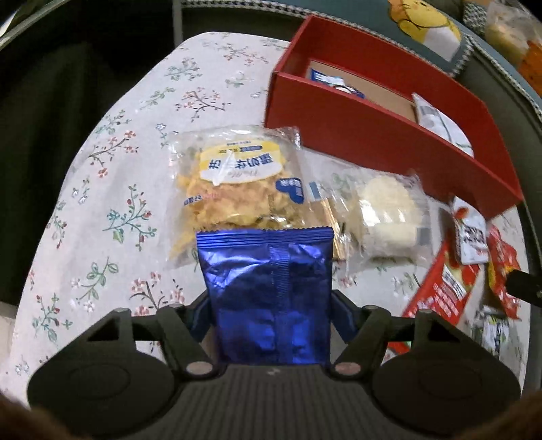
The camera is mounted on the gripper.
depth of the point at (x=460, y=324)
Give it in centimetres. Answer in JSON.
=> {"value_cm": 17.9}
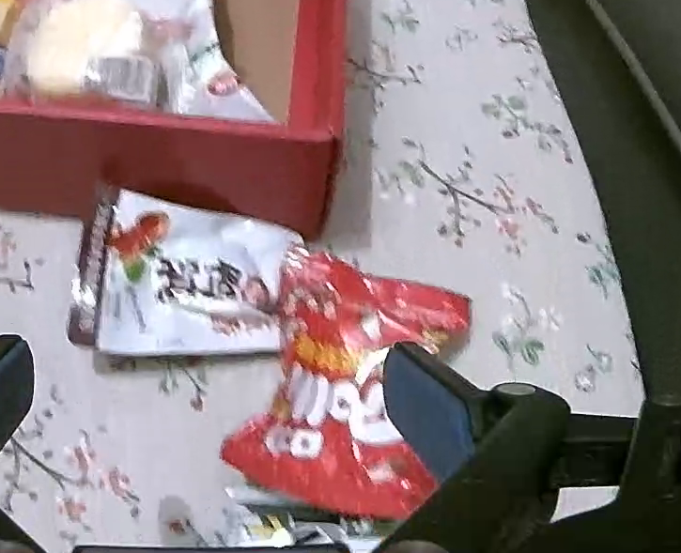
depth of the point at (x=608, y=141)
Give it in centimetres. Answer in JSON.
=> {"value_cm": 46.3}
